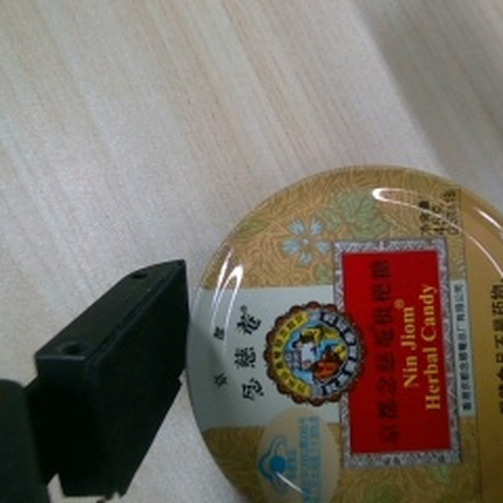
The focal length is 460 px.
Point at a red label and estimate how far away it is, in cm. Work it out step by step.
Position in the image: (399, 403)
Edges: (390, 252), (401, 451)
Apparent size = √((401 - 390)² + (451 - 252)²) = 199 px
Physical size ≈ 3.6 cm
Depth = focal length · physical size / apparent size = 460 · 3.6 / 199 = 8.3 cm
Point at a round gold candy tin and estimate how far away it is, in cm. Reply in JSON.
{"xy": [376, 372], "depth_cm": 8.2}
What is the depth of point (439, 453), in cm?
8.1
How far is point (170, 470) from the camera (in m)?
0.101
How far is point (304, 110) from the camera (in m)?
0.111
